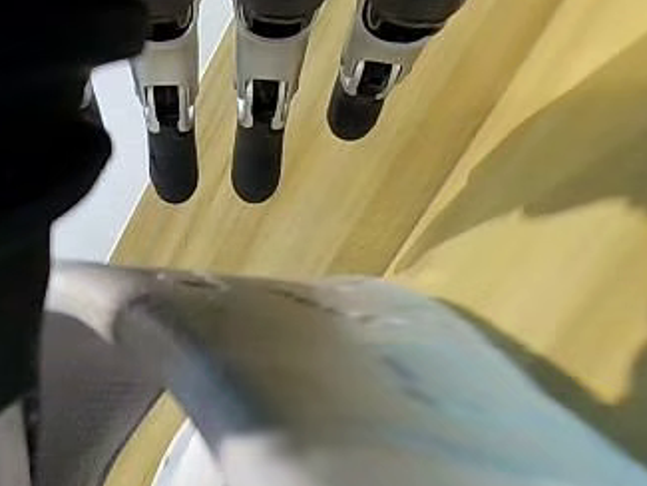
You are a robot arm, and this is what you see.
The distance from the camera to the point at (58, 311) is 6.7 cm.
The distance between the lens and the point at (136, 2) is 5.3 cm.
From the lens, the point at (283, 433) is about 6.0 cm away.
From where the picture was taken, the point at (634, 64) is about 9.4 cm away.
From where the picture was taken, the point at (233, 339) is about 6.9 cm away.
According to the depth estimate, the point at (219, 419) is 6.2 cm from the camera.
